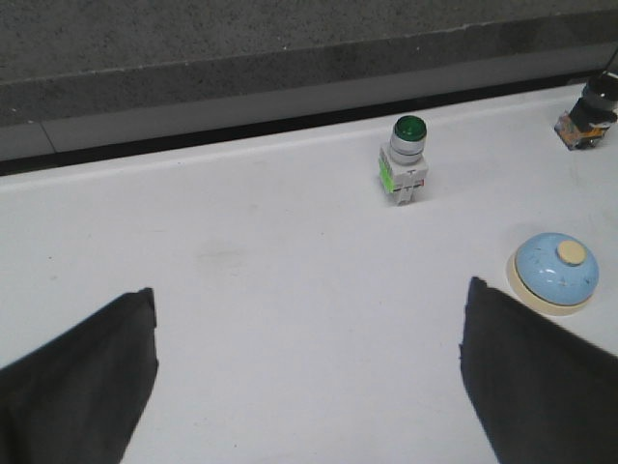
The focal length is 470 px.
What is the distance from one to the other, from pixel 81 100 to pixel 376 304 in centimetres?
28.1

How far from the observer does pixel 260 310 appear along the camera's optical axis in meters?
0.36

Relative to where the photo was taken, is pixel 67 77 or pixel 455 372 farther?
pixel 67 77

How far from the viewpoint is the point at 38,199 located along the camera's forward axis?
0.41 m

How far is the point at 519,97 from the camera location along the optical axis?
20.34 inches

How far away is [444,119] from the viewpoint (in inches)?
19.36

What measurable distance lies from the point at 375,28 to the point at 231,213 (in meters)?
0.20

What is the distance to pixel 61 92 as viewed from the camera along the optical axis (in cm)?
36.8

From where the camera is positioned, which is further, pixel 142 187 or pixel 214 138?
pixel 214 138

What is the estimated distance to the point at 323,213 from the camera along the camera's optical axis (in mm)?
414

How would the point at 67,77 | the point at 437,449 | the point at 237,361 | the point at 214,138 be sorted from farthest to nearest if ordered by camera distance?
the point at 214,138 > the point at 67,77 > the point at 237,361 > the point at 437,449

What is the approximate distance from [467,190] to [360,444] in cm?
24.0

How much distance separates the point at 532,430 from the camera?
0.08m

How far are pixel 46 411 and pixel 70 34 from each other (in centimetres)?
40.1

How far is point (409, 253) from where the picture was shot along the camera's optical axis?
392mm

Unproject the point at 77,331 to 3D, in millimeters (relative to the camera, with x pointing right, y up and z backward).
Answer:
(-41, -21, -84)

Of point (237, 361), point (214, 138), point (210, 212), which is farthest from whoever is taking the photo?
point (214, 138)

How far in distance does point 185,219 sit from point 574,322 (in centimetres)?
31.6

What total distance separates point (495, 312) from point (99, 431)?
0.07m

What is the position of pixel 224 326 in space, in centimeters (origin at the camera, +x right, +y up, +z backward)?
(-6.2, -8.5, -34.7)

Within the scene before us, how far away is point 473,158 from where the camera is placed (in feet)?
1.51

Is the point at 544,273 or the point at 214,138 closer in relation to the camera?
the point at 544,273

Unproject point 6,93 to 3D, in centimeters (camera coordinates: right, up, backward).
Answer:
(-22.6, 8.7, -35.6)
